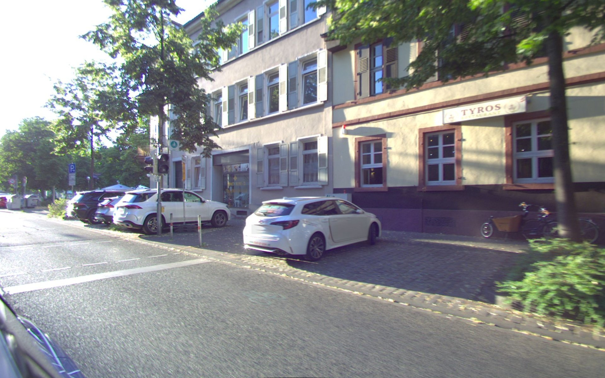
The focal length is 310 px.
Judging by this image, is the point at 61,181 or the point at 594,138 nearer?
the point at 594,138

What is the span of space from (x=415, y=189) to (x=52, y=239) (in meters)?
13.0

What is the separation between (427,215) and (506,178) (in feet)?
8.91

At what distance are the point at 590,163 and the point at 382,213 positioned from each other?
6292mm

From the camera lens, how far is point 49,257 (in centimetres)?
761

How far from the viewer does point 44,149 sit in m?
34.1

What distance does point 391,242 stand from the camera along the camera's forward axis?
30.9 feet

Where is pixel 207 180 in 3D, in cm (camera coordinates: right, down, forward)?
(-600, -50, 2096)

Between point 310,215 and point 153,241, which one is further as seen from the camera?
point 153,241

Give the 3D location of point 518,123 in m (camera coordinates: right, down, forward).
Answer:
(6.95, -1.98, 9.90)

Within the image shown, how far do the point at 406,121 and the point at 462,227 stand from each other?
427 cm

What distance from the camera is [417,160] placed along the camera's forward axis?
1171 centimetres

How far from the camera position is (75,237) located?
11.7 meters

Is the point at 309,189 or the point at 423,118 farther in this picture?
the point at 309,189

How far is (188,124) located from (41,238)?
7018 mm

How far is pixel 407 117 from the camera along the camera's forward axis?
11970mm

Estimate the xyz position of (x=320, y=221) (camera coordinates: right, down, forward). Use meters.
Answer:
(0.54, 0.76, 7.35)

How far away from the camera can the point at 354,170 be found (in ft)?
44.2

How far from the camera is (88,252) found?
8371mm

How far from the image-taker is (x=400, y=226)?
39.5 ft

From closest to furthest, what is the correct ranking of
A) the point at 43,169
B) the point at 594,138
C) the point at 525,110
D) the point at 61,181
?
the point at 594,138 → the point at 525,110 → the point at 43,169 → the point at 61,181

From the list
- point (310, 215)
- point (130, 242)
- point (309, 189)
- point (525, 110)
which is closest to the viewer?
point (310, 215)

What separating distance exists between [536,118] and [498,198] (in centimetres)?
255
